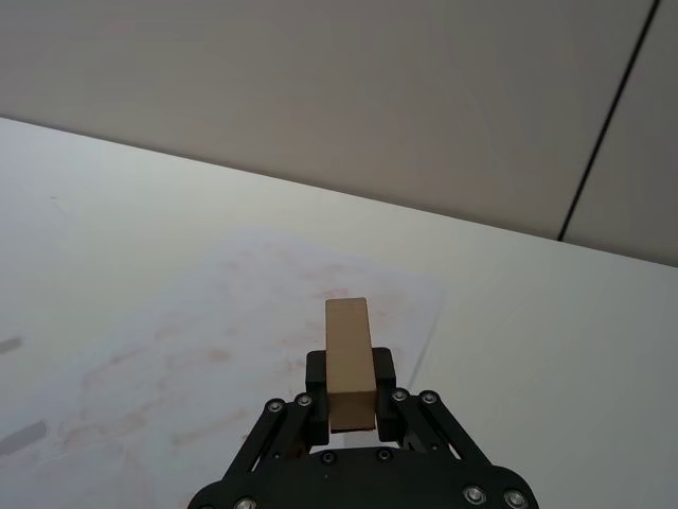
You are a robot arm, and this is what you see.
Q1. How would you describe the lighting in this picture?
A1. Dim and uneven

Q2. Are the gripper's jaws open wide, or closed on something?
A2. The jaws are closed on a block-shaped object.

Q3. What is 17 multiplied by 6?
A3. It's 102

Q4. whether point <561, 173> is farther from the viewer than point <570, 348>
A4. Yep.

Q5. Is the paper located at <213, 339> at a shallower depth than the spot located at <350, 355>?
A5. Nope.

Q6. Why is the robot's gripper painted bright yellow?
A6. The gripper isn't yellow; it's black.

